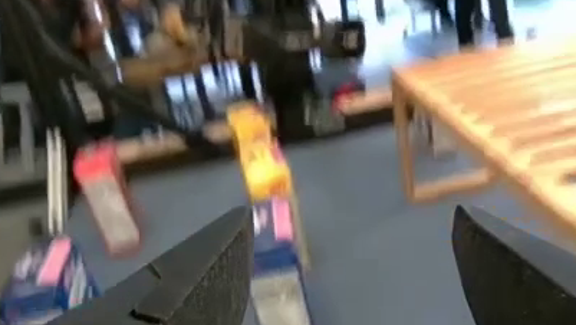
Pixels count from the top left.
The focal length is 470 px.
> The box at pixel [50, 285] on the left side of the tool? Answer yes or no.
Yes
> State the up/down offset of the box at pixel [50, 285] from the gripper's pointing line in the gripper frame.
Down 153 mm
